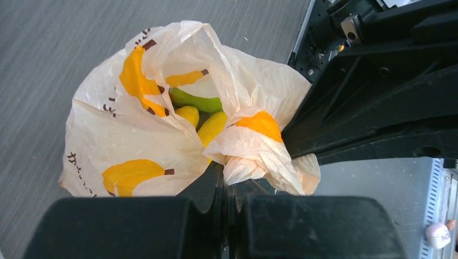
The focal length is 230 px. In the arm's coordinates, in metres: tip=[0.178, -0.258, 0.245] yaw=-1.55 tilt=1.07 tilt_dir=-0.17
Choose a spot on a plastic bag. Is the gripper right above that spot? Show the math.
Plastic bag: at (134, 156)
Going straight down, the gripper lands at: (224, 158)
Gap right in the picture ≈ -0.055 m
Gap up in the picture ≈ 0.002 m
Picture right, in the arm's axes = (cos(yaw), sin(yaw)) = (cos(-1.55), sin(-1.55)) = (0.021, -1.000)
Picture up, in the arm's axes = (-sin(yaw), cos(yaw)) = (1.000, 0.021)
Move = gap right · picture right + gap up · picture up = -0.055 · (0.021, -1.000) + 0.002 · (1.000, 0.021) = (0.001, 0.055) m
New position = tip + move = (0.178, -0.258) + (0.001, 0.055) = (0.179, -0.203) m
Distance to move = √(0.001² + 0.055²) = 0.055 m
Lined up (within 0.02 m)? 0.055 ≥ 0.02, so no
